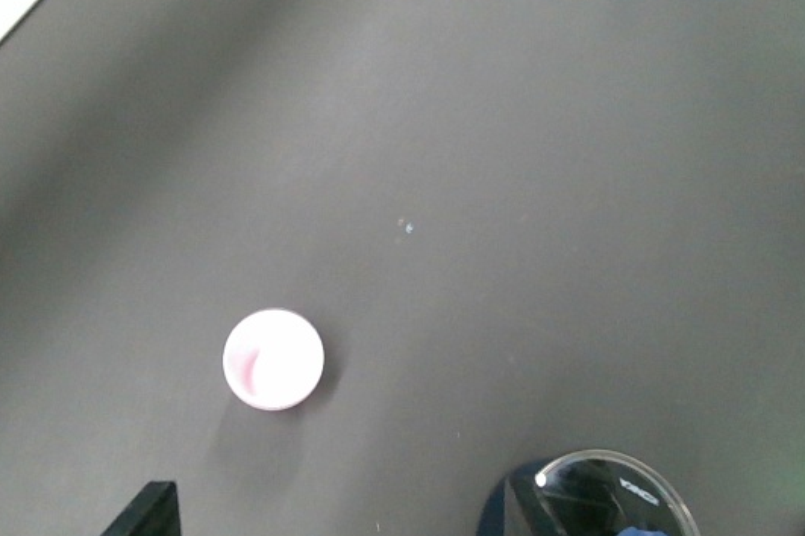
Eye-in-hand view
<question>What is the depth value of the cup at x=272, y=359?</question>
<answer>498 mm.</answer>
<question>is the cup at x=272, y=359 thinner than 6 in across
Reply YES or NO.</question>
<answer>YES.</answer>
